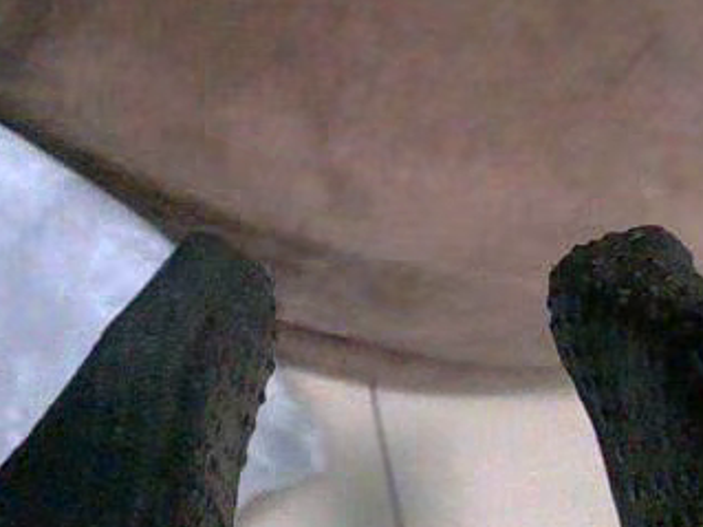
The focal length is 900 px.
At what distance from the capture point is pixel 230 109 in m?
0.338

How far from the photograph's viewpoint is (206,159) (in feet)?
1.138

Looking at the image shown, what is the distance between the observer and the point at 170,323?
0.078 meters

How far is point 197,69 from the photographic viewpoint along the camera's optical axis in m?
0.337

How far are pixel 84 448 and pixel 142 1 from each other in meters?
0.303

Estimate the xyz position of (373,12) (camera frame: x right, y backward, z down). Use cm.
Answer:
(0.8, -34.0, -9.8)

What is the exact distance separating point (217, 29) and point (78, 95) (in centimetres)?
6.1

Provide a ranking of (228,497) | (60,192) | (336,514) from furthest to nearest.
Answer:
(336,514) > (60,192) > (228,497)

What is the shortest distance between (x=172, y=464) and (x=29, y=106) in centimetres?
31.5

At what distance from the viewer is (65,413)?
0.067 meters

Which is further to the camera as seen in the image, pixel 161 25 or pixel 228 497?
pixel 161 25

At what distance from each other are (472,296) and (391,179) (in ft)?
0.252

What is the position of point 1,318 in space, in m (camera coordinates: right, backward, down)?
(-0.122, -0.306, 0.019)

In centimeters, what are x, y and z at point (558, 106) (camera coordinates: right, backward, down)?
(8.2, -34.7, -6.2)

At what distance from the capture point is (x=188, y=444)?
0.221 ft

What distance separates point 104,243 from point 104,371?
264mm

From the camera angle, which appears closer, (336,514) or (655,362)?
(655,362)

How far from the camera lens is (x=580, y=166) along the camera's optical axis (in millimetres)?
349

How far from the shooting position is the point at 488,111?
344 millimetres

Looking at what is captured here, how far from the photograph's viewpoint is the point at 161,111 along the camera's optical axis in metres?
0.340

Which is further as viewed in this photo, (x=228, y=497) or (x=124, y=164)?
(x=124, y=164)

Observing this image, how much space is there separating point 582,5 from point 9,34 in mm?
230

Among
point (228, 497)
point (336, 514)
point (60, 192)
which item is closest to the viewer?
point (228, 497)
